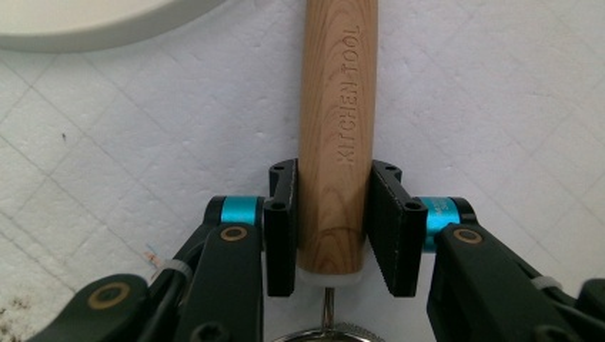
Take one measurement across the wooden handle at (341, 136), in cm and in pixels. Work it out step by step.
True span ≈ 2.0 cm
Edges: (300, 135), (372, 138)
Apparent span = √((372 − 300)² + (138 − 135)²) = 72 px
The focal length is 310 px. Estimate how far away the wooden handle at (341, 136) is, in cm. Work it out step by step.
Distance from the camera = focal length × true span / apparent span = 310 × 2.0 / 72 = 8.6 cm
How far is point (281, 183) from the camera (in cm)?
8.0
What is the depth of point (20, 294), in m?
0.11
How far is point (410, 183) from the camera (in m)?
0.11
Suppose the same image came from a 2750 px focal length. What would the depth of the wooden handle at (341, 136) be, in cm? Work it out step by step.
Distance from the camera = focal length × true span / apparent span = 2750 × 2.0 / 72 = 76.4 cm
